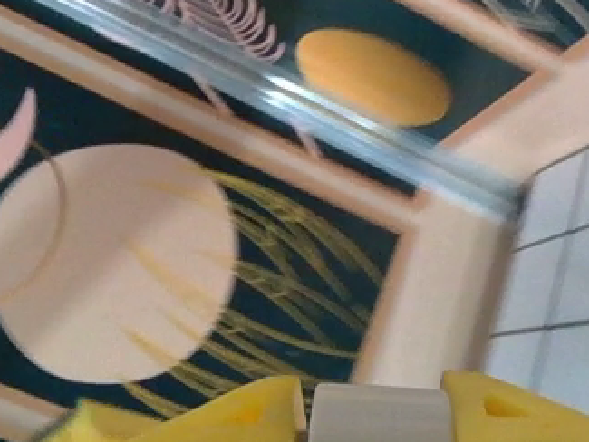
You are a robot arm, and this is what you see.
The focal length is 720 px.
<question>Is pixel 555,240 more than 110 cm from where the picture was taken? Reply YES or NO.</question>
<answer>NO.</answer>
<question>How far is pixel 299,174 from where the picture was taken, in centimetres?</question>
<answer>Roughly 84.4 cm.</answer>
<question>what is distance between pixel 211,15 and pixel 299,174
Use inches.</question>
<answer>Roughly 8.2 in.</answer>
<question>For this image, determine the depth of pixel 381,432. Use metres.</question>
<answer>Roughly 0.075 m.</answer>
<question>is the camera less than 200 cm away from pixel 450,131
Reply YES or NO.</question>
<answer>YES.</answer>
